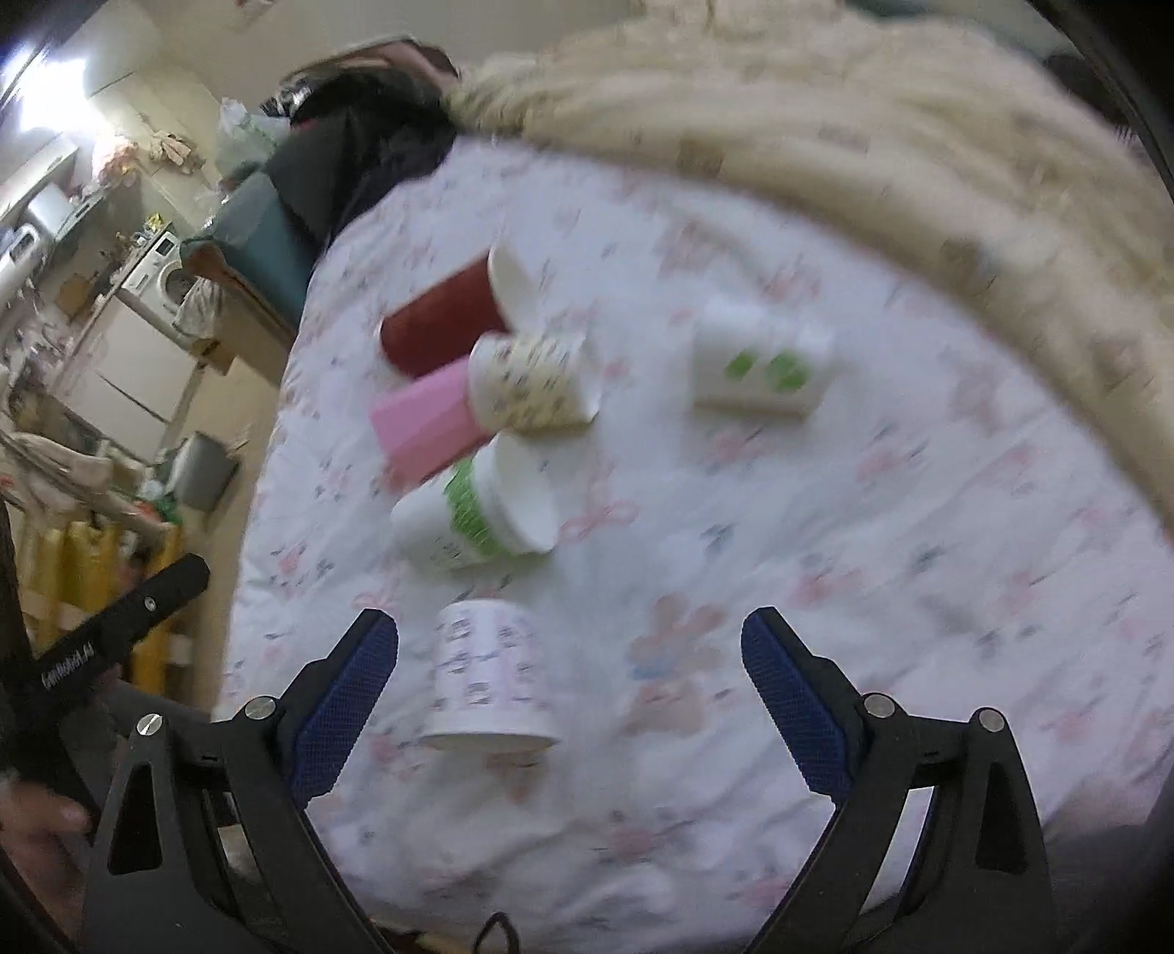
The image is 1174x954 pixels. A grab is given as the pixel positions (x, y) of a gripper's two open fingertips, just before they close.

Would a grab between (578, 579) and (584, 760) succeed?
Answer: No

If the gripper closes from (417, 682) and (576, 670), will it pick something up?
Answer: Yes

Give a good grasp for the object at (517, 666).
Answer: [[428, 680], [561, 671]]

